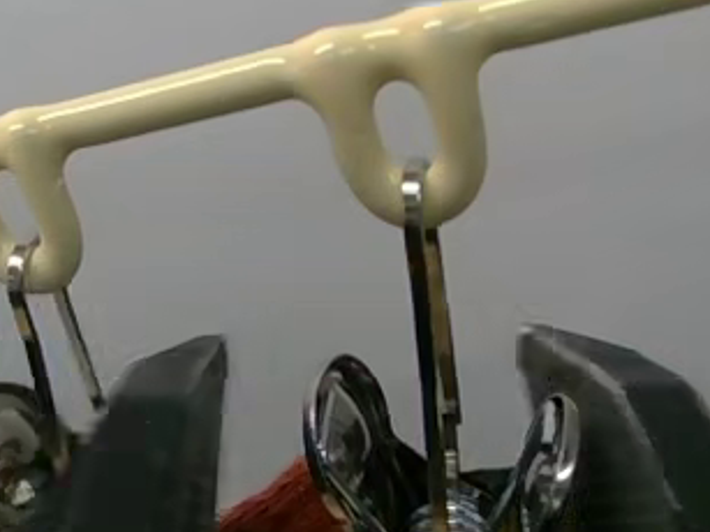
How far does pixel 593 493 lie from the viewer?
8.5 centimetres

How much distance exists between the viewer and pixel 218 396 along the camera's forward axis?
87 millimetres

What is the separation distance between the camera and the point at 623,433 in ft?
0.265

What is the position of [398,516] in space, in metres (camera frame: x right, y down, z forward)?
(0.005, 0.027, 0.097)

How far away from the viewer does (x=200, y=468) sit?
0.251 ft

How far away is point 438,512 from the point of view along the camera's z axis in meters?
0.093

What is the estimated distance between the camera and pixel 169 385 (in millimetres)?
82

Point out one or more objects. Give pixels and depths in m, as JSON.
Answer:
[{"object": "clip", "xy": [438, 498], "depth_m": 0.093}]

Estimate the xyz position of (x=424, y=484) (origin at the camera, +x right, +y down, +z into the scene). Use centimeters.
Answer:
(0.7, 2.4, 10.0)

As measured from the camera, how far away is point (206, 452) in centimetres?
8.0

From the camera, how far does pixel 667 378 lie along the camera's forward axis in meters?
0.083
